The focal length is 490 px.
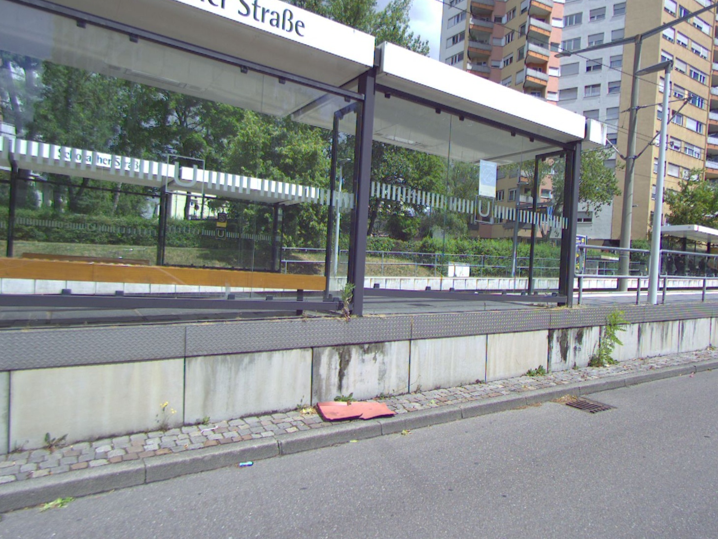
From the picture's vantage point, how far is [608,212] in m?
53.5

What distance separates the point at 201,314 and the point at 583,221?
57476 mm

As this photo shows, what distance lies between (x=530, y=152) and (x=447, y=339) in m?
4.03

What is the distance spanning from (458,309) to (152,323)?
3369mm

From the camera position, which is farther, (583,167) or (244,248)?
(583,167)

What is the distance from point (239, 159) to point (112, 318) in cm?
2103

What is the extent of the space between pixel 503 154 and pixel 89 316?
22.2 ft

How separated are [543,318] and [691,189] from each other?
167 feet

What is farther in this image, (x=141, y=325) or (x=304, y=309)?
(x=304, y=309)

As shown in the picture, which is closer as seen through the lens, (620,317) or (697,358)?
(620,317)

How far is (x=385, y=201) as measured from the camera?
3578 cm

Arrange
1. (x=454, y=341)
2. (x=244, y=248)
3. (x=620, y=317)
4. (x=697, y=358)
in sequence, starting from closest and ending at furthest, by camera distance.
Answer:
(x=454, y=341), (x=620, y=317), (x=697, y=358), (x=244, y=248)

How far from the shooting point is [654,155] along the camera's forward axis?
8.37 m

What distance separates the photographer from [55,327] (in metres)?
3.56

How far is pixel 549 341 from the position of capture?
22.1 ft

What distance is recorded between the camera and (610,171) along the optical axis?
4580 cm

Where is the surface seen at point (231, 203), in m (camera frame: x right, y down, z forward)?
(-6.29, -3.13, 23.90)

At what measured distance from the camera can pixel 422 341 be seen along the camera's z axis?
5.41 meters

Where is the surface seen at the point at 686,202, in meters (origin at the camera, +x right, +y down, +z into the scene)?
(32.59, -6.40, 48.47)

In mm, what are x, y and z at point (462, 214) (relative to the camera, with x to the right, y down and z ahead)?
(10653, -5506, 50168)

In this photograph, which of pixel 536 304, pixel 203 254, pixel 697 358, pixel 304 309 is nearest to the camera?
pixel 304 309

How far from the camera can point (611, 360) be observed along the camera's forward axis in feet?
24.2

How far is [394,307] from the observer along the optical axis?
5655mm
